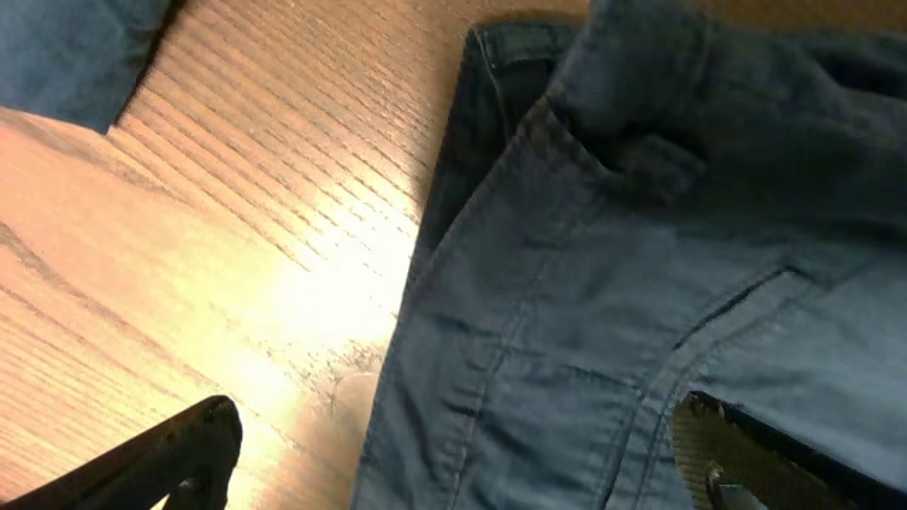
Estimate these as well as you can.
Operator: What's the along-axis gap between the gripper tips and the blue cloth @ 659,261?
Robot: 0.081 meters
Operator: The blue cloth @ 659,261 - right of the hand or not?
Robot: Yep
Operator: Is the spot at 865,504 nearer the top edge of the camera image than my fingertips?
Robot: Nope
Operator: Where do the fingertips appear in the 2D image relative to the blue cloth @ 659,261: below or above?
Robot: Below
